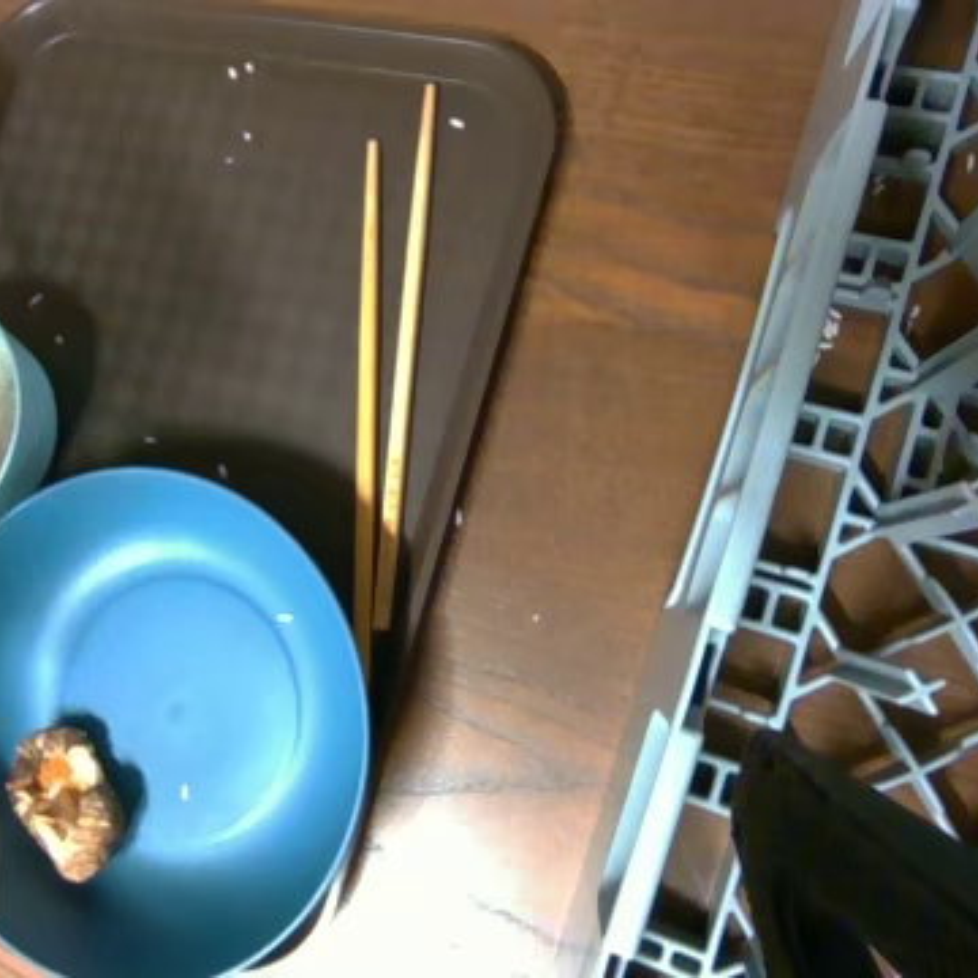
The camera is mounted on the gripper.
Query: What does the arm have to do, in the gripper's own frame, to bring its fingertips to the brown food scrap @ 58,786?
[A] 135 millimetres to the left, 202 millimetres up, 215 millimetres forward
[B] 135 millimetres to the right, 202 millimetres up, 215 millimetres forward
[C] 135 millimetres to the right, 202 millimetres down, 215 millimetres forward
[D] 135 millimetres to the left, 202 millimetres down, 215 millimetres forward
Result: D
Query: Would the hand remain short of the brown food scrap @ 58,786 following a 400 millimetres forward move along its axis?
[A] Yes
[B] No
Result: B
